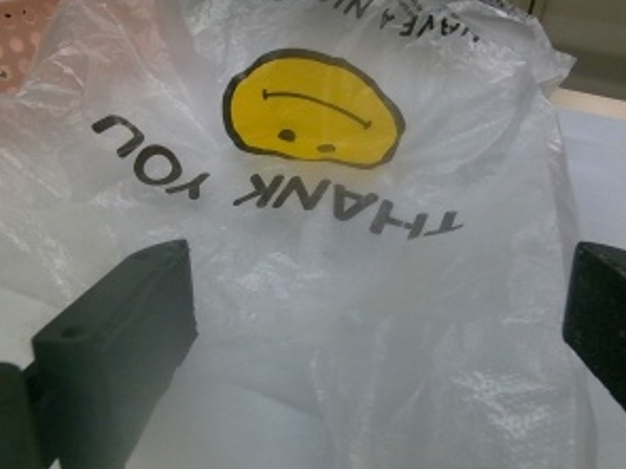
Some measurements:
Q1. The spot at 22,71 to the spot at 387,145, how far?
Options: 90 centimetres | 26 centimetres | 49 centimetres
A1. 26 centimetres

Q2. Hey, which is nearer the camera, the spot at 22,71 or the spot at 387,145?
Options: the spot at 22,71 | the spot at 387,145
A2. the spot at 387,145

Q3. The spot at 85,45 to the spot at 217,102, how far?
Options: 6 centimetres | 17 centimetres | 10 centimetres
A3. 10 centimetres

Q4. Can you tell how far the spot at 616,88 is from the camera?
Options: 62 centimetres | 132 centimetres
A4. 132 centimetres

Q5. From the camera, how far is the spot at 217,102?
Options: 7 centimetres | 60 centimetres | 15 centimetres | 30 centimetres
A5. 30 centimetres

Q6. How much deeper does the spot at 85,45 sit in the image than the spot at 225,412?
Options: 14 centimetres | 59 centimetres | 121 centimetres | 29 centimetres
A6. 14 centimetres

